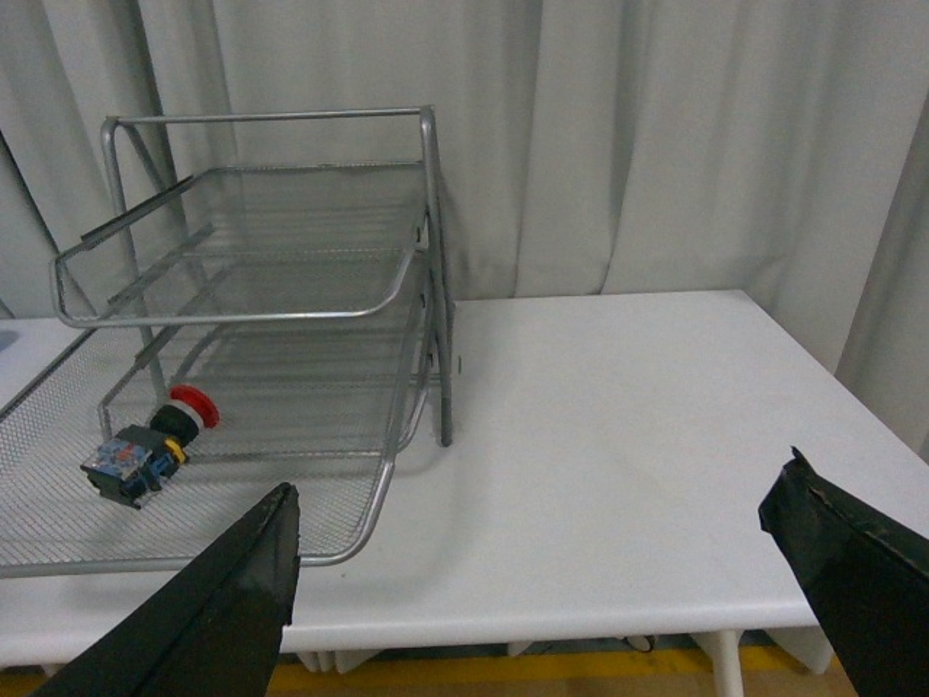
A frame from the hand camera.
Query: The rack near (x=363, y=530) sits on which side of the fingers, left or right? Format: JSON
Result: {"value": "left"}
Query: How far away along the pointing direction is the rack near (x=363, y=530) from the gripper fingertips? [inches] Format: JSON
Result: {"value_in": 5.3}
